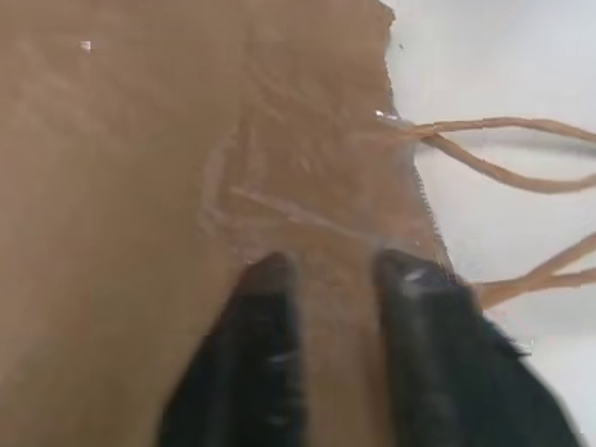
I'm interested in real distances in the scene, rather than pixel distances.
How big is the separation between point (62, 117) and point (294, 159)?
0.056 metres

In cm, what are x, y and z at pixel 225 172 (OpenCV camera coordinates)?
(-1.6, -1.1, 13.6)

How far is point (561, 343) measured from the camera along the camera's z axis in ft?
0.501

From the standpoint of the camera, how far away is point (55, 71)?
12.8cm

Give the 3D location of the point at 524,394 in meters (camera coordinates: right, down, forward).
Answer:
(0.025, 0.019, 0.068)

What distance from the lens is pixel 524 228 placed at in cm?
17.2

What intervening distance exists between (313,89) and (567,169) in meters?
0.078

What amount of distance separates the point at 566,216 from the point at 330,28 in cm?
9.4

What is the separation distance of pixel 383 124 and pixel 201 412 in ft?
0.453

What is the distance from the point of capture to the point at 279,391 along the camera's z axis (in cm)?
6.8

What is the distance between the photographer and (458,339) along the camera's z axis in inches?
2.84

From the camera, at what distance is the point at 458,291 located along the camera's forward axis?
8.0 centimetres

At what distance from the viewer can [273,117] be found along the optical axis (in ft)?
0.519

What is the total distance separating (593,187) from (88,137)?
0.136 meters

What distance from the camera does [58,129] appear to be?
0.120 m

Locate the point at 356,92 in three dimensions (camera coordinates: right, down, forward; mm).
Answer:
(18, -41, 190)

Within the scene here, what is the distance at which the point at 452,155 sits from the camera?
0.624 feet
